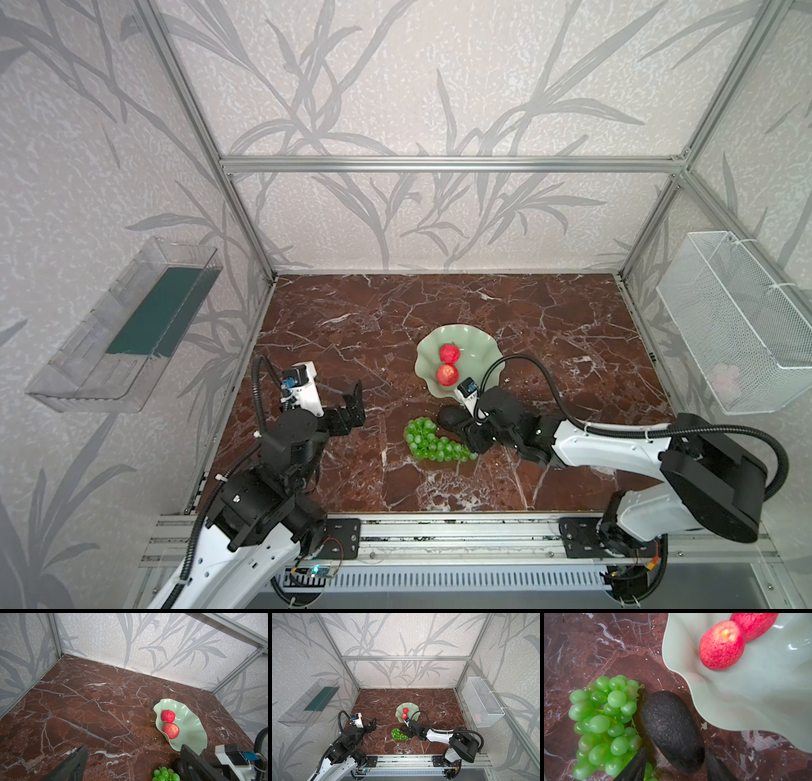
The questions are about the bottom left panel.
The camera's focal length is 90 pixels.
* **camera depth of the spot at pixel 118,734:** 33.6 cm
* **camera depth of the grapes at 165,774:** 25.7 cm
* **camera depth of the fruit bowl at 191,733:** 40.2 cm
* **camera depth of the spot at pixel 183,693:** 64.0 cm
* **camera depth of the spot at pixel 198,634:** 54.6 cm
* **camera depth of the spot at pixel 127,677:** 57.1 cm
